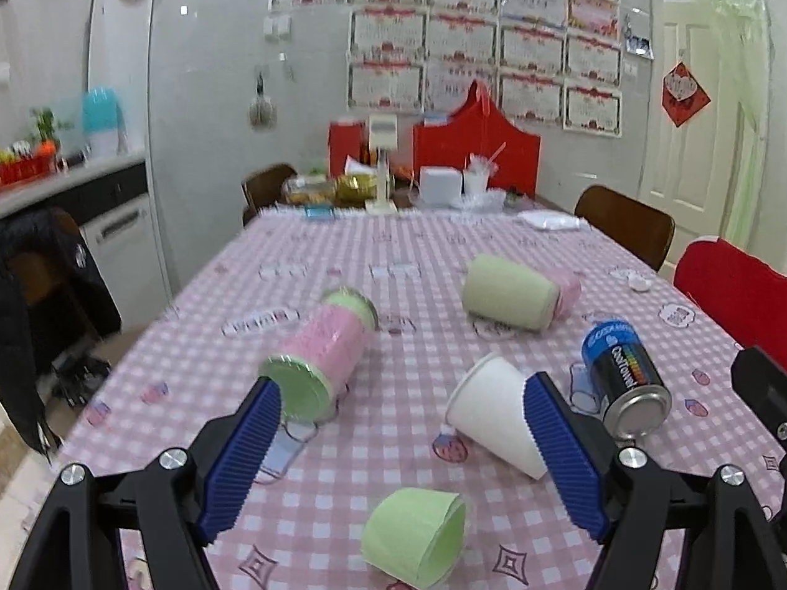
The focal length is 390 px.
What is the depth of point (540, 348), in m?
0.411
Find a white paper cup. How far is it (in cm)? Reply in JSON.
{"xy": [494, 424], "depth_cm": 25.2}
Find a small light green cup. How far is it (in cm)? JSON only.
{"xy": [416, 539], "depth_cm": 15.8}
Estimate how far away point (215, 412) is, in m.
0.297
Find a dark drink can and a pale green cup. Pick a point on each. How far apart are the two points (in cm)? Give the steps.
Dark drink can: at (625, 380), depth ≈ 26.7 cm
Pale green cup: at (510, 299), depth ≈ 42.3 cm
Gap in the image plane ≈ 8.4 cm
Depth gap = 42.3 - 26.7 = 15.6 cm
Total distance = sqrt(gap in the image plane^2 + depth gap^2) = sqrt(8.4^2 + 15.6^2) = 17.7 cm
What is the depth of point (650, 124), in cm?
128.6
